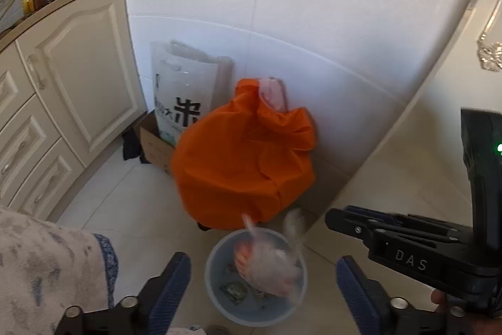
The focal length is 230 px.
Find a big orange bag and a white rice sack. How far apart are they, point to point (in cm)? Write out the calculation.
Big orange bag: at (244, 162), depth ≈ 56.4 cm
White rice sack: at (181, 98), depth ≈ 57.2 cm
Difference in the image plane ≈ 27.1 cm
Depth difference = 57.2 - 56.4 = 0.8 cm
Total distance = √(difference in the image plane² + depth difference²) = √(27.1² + 0.8²) = 27.1 cm
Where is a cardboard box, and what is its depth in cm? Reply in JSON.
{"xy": [154, 147], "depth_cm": 80.8}
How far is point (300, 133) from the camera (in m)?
0.529
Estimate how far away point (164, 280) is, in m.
0.087
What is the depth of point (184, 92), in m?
0.555
